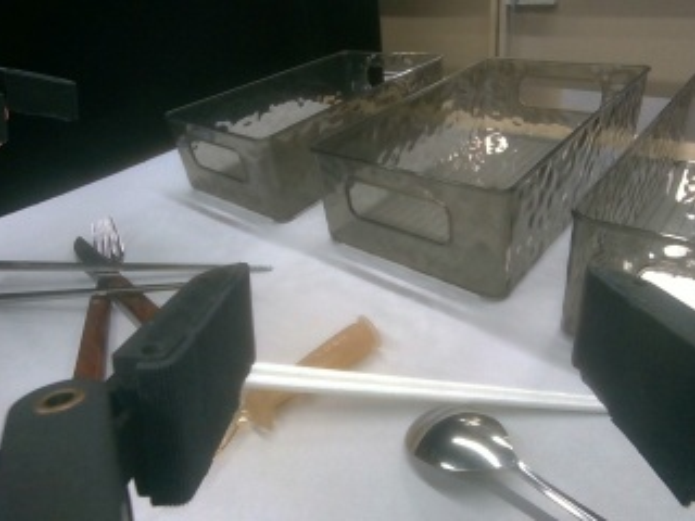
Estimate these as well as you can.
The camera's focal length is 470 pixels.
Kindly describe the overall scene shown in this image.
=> Three translucent grey bins with textured sides stand on a white surface, the rightmost only partly in view. In front of them lie a spoon, a fork and a knife with brown handles, slender metallic and white sticks, and a tan wrapped object. Two dark gripper jaws occupy the foreground.
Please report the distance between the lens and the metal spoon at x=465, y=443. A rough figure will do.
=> About 8 inches
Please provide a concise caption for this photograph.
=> A robotic gripper is positioned over a white table bearing assorted utensils and translucent grey bins.
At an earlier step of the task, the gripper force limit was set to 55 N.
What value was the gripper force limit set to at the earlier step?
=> The gripper force limit was set to 55 N.
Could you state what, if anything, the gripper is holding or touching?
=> White sticks are visible between the jaws, but it is not clear from this view whether the gripper is touching or holding them.
